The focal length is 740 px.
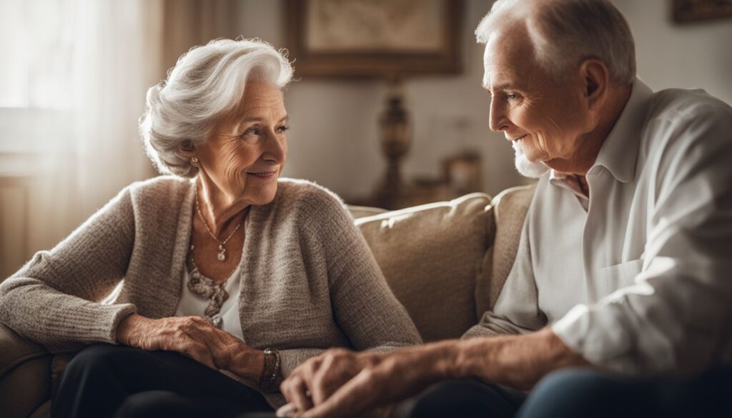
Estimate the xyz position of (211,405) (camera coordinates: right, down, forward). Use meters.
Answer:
(-0.25, 0.32, 1.20)

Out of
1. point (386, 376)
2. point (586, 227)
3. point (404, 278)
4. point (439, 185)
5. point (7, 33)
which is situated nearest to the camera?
point (386, 376)

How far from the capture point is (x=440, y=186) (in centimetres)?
446

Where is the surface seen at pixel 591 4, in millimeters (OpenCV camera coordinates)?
(422, -383, 1395)

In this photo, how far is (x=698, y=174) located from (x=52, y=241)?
9.12 ft

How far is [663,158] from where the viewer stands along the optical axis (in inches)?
50.7

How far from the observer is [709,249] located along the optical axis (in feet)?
3.69

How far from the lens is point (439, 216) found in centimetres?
189

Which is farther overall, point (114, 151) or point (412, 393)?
point (114, 151)

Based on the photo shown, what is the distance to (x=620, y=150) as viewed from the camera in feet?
4.61

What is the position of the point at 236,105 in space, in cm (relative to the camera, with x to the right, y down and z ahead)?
(-29, -24, 169)

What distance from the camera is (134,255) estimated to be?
1708mm

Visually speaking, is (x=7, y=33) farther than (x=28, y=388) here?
Yes

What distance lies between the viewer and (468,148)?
4.73 m

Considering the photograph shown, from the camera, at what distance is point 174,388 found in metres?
1.38

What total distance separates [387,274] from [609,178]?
0.61 metres

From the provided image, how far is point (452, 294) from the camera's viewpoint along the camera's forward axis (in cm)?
180

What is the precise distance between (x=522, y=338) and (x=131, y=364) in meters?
0.70

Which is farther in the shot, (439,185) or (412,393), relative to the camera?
(439,185)

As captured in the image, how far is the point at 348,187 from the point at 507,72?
131 inches

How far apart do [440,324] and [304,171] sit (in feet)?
9.73

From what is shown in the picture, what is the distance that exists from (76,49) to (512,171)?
104 inches

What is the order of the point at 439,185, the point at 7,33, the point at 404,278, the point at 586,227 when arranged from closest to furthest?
the point at 586,227 → the point at 404,278 → the point at 7,33 → the point at 439,185
